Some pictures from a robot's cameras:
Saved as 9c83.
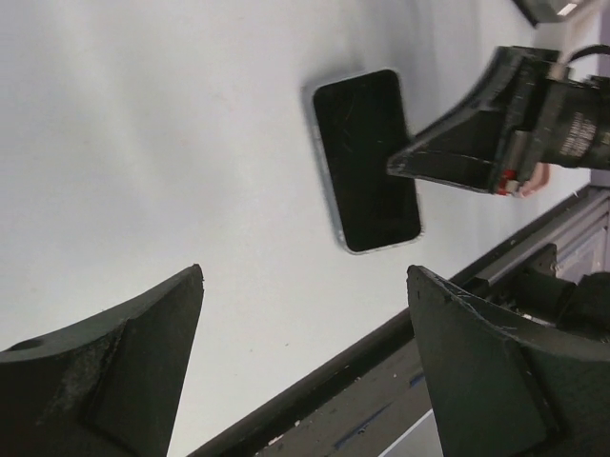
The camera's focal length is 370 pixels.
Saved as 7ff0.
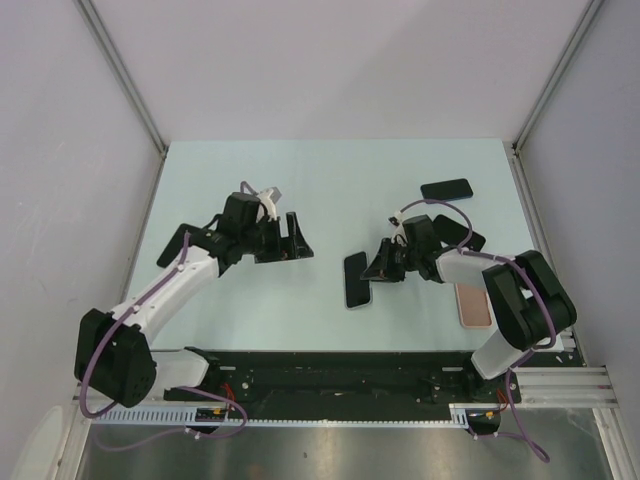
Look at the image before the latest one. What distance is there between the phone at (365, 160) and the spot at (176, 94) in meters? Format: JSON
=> {"estimate_m": 0.155}
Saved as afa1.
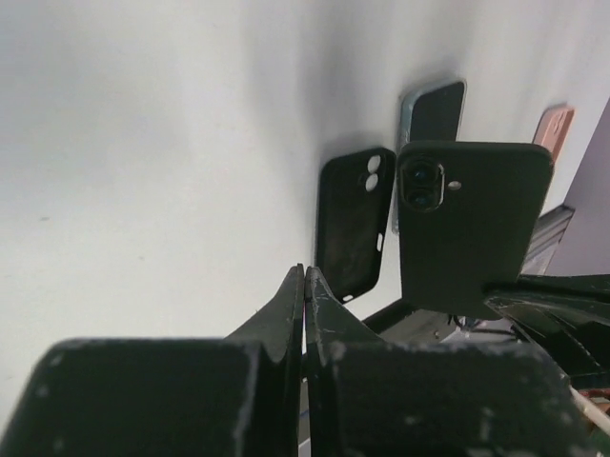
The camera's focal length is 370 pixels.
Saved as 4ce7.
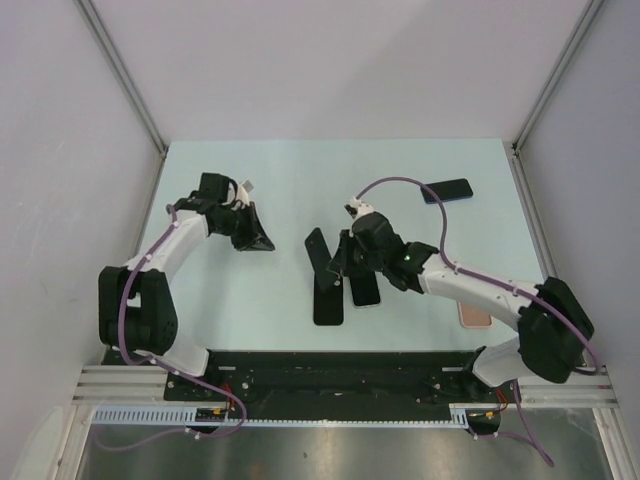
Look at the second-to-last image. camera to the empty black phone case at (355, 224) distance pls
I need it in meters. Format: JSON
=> {"estimate_m": 0.329}
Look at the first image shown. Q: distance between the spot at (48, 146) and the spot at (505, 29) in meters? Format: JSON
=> {"estimate_m": 0.458}
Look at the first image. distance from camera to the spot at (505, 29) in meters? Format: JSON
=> {"estimate_m": 0.414}
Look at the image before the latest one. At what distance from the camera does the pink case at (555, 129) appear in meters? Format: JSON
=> {"estimate_m": 0.501}
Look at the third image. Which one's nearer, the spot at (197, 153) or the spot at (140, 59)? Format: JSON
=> {"estimate": "spot at (140, 59)"}
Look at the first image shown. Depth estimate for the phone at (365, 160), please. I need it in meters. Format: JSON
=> {"estimate_m": 0.314}
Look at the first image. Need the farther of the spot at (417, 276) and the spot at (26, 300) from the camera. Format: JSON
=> {"estimate": "spot at (26, 300)"}
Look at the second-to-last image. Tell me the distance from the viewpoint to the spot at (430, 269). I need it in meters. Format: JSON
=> {"estimate_m": 0.243}
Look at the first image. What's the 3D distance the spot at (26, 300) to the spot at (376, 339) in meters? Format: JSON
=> {"estimate_m": 0.309}
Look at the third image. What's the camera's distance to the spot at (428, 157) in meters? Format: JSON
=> {"estimate_m": 0.184}
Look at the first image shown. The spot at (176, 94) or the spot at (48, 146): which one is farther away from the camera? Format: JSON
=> {"estimate": "spot at (176, 94)"}
